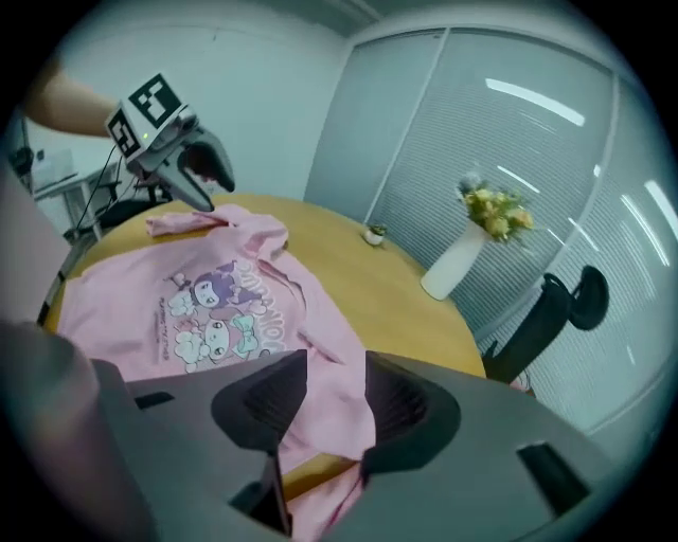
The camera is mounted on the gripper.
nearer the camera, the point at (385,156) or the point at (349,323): The point at (349,323)
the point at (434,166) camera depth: 733 mm
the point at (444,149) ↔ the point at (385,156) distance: 419 mm
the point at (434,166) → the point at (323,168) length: 1141 mm
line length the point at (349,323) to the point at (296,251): 205 mm
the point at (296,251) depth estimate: 362 mm
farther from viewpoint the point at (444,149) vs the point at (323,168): The point at (323,168)
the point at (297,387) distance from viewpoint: 96 mm
